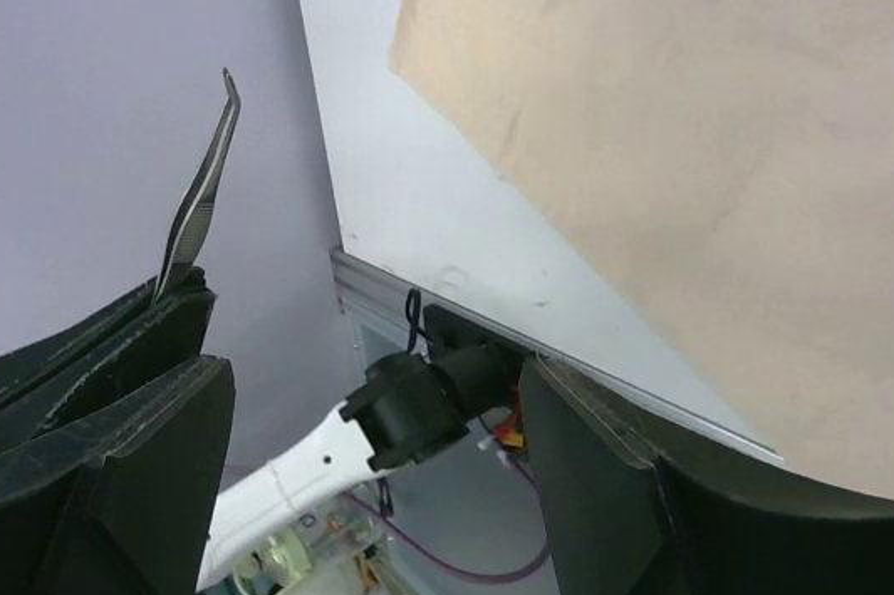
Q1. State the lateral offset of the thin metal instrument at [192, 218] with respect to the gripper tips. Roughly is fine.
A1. Left by 5 centimetres.

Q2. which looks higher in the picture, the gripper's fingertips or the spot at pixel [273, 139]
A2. The spot at pixel [273, 139].

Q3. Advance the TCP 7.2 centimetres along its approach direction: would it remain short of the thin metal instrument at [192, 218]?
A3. No.

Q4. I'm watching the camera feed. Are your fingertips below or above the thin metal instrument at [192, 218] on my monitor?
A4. Below.

